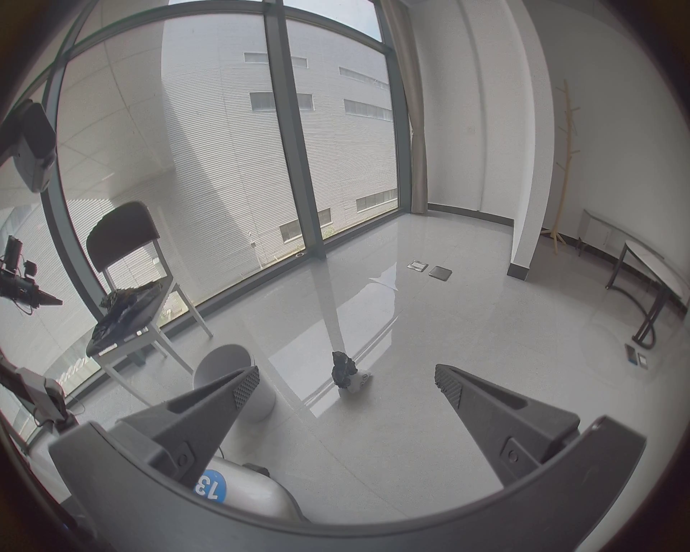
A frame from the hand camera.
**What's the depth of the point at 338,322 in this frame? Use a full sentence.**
The scene depth at the point at 338,322 is 0.90 m.

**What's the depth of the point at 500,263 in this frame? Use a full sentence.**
The scene depth at the point at 500,263 is 1.13 m.

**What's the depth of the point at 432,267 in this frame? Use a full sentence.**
The scene depth at the point at 432,267 is 1.20 m.

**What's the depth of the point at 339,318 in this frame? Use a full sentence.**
The scene depth at the point at 339,318 is 0.93 m.

